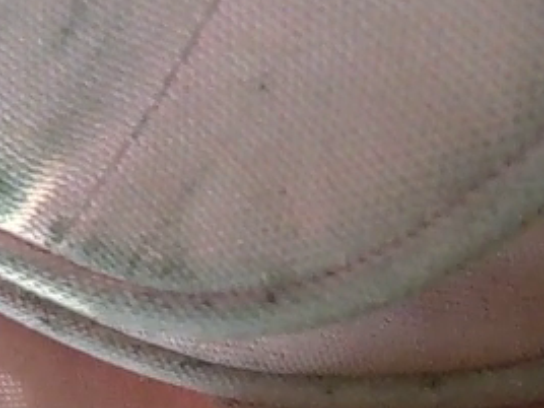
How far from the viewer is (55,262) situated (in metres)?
0.082

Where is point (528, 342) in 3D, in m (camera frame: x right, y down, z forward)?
(0.028, 0.015, 0.084)

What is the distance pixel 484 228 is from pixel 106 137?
3.5 centimetres

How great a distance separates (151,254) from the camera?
78 millimetres

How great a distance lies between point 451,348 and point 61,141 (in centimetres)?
4.5

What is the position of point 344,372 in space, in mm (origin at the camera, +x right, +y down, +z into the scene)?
(8, 19, 91)

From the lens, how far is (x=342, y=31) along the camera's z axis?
2.66 inches

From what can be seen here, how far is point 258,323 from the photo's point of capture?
0.255 feet

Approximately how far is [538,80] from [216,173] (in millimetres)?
29

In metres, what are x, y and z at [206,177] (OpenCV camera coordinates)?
(-0.006, -0.002, 0.074)

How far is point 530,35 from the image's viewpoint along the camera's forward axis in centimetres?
6.2

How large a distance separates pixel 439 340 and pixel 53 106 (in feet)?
0.150

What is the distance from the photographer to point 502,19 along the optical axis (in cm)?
6.3

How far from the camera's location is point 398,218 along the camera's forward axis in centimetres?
7.0

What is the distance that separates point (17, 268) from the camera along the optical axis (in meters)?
0.084

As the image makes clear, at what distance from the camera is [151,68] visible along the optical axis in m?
0.073
